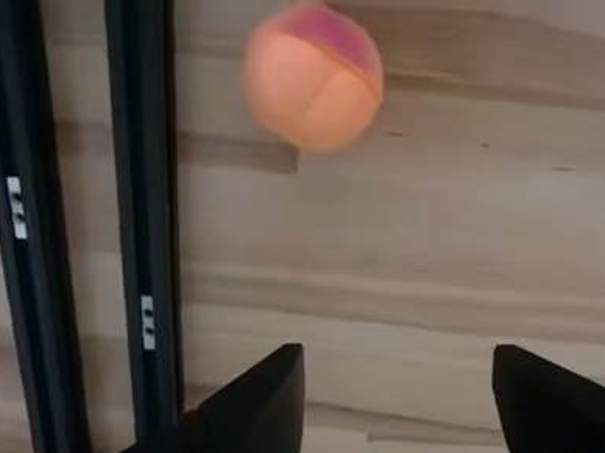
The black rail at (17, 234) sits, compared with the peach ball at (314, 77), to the left in the photo.
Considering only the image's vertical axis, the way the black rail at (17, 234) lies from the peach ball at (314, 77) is down.
